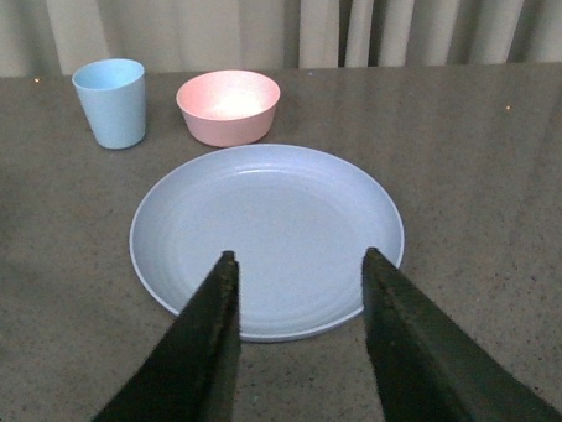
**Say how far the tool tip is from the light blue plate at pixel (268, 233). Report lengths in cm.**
33.6

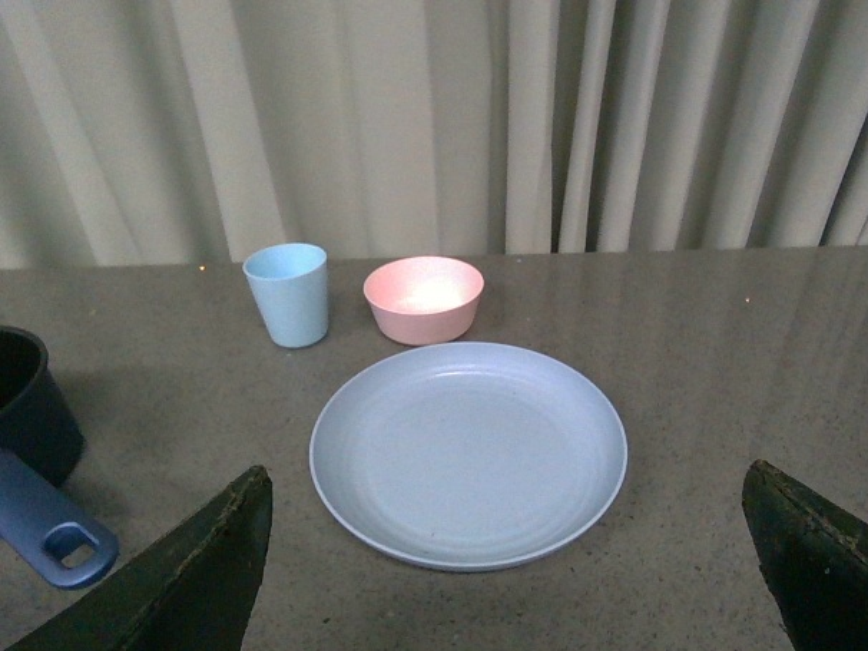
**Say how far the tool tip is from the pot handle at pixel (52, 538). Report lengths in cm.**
26.9

